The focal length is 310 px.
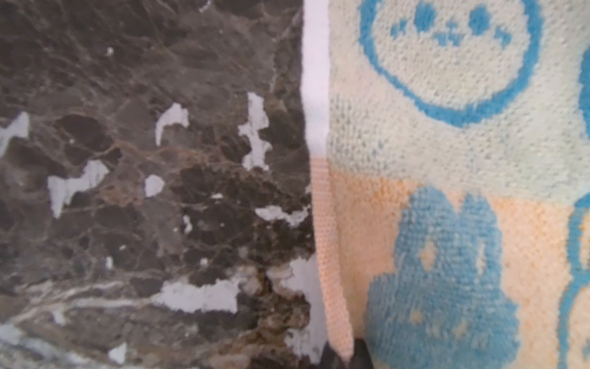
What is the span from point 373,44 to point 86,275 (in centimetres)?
10.7

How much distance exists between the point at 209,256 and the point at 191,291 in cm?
1.2

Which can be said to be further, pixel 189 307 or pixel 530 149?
pixel 189 307

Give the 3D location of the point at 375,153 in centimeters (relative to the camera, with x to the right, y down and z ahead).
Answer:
(2.3, -0.8, 8.6)

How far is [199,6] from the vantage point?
0.303 ft

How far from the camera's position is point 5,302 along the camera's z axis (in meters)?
0.113

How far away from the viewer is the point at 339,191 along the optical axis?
0.295 ft

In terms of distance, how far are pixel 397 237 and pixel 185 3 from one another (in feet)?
0.283

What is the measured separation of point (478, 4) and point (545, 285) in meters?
0.075

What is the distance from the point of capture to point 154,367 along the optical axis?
10.8 centimetres

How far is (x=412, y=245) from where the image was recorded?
0.087m

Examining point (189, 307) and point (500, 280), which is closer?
point (500, 280)

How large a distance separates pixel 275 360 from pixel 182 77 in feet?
0.277

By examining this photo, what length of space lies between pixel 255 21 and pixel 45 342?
0.113m

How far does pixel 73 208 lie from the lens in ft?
0.347

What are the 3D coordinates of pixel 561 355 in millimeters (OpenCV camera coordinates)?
(78, 47, 81)

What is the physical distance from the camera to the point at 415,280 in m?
0.089

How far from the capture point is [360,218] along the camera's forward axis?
0.090m

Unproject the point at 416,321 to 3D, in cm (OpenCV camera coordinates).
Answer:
(3.7, 3.8, 9.0)

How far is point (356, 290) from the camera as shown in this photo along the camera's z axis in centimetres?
9.2
